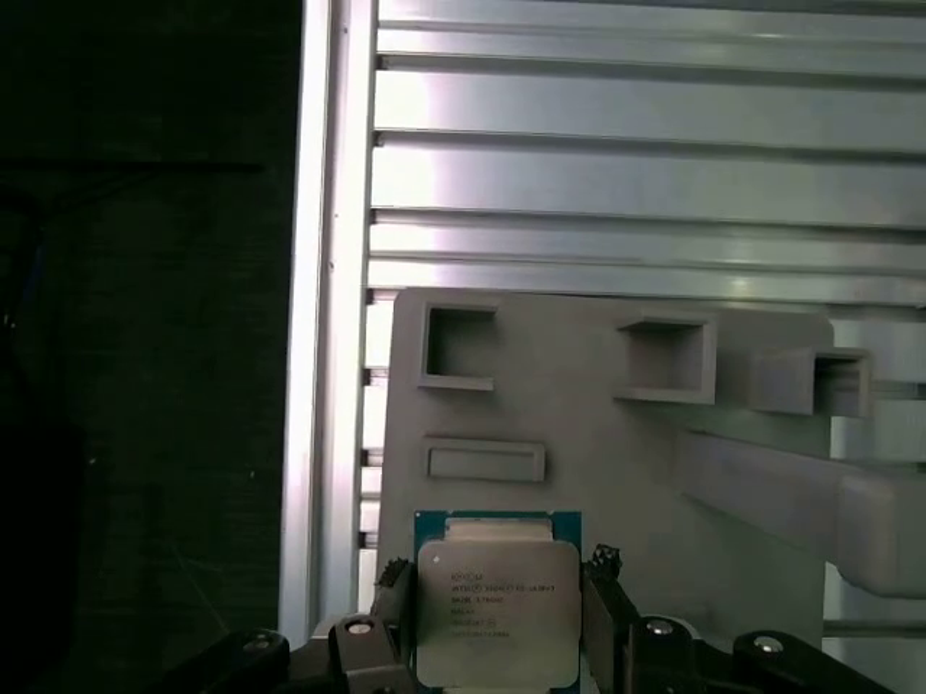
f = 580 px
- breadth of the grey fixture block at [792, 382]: 0.03 meters
